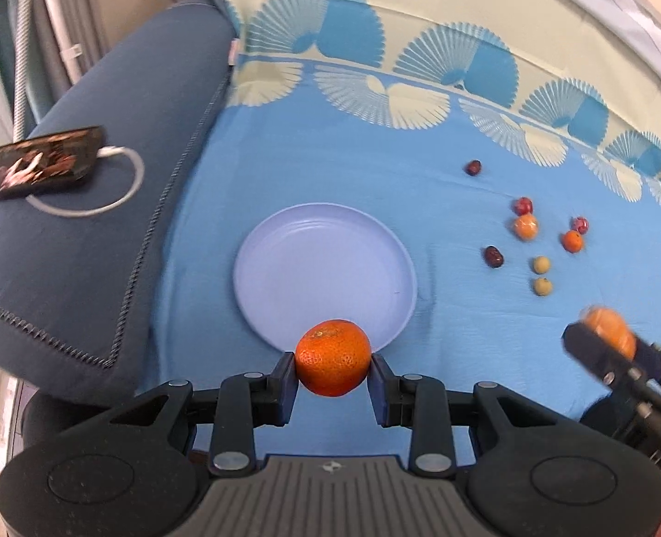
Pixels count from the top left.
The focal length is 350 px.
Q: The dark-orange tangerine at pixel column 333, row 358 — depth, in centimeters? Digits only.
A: 13
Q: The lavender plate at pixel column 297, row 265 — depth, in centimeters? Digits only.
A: 39
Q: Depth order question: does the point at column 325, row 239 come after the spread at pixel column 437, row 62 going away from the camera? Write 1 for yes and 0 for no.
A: 0
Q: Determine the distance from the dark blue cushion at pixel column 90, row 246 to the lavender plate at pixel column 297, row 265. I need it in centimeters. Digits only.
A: 22
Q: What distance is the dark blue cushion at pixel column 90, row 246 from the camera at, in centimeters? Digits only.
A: 25
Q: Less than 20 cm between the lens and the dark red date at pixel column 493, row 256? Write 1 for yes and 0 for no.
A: 0
